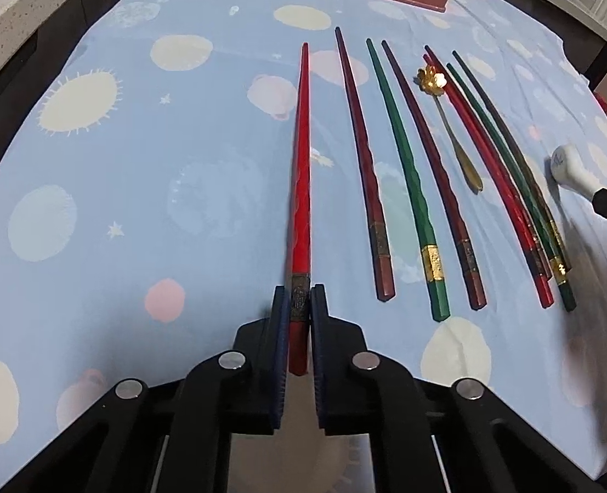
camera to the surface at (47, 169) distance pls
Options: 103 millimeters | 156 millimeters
156 millimeters

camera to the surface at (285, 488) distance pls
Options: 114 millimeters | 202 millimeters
114 millimeters

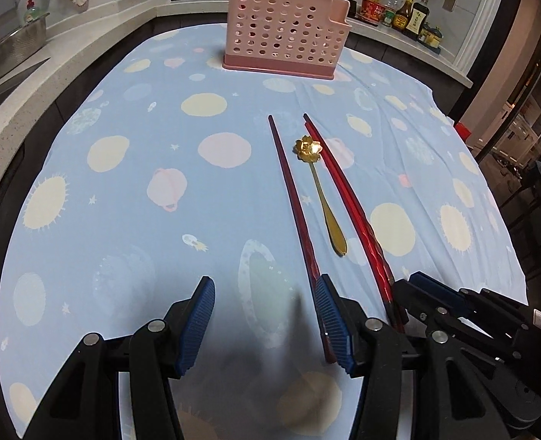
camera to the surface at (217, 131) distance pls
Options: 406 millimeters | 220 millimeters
220 millimeters

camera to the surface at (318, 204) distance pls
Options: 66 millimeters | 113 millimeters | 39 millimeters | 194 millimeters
194 millimeters

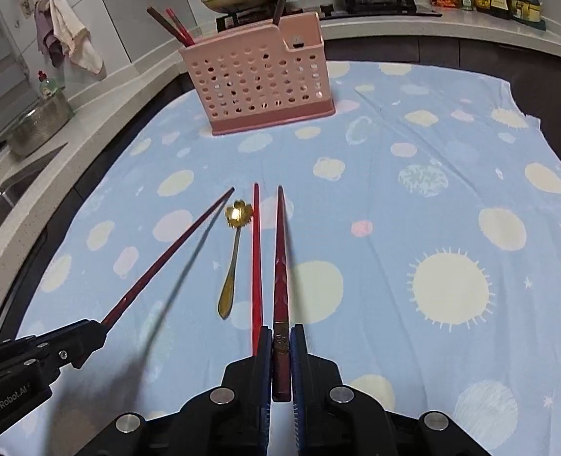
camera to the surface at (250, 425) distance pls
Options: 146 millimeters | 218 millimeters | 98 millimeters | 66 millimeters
66 millimeters

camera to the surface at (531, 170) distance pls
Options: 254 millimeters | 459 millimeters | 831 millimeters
254 millimeters

